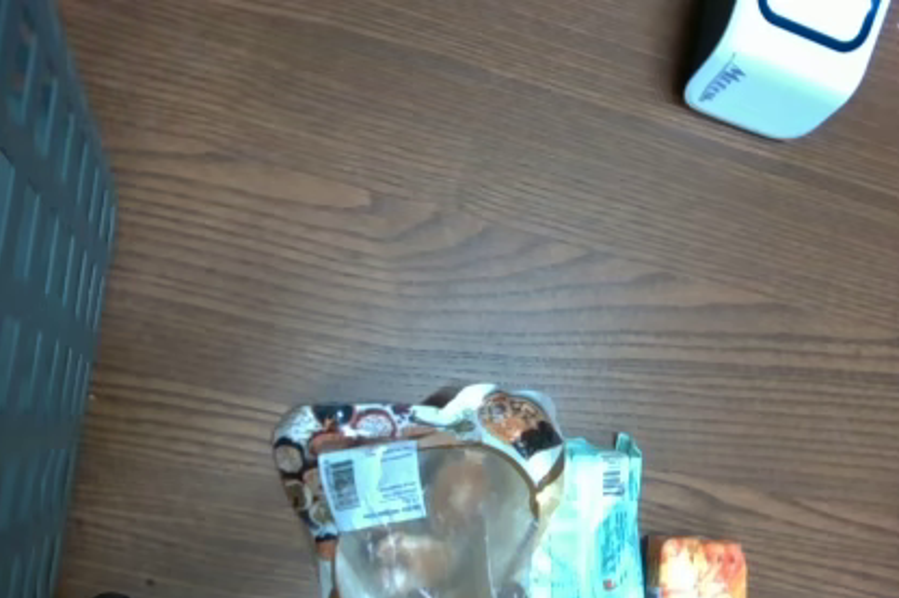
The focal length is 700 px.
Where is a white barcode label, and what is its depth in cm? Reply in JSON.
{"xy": [368, 476], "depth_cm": 34.1}
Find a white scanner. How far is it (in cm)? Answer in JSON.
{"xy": [781, 57], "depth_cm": 38.3}
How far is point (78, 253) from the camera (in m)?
0.269
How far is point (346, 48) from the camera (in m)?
0.385
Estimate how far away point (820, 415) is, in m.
0.445
